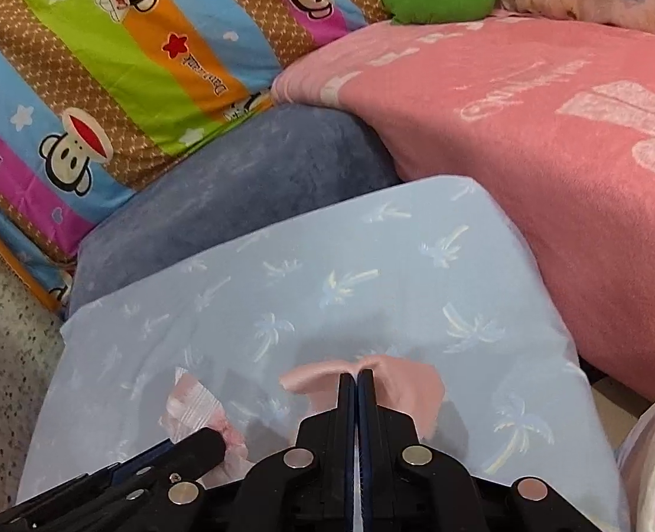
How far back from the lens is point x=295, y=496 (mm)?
68mm.

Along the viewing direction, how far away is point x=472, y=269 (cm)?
27.9cm.

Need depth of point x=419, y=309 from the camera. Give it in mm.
272mm.

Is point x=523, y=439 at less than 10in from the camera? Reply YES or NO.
YES.

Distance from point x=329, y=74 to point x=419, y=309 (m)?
0.657m.

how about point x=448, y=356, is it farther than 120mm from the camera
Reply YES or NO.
YES.

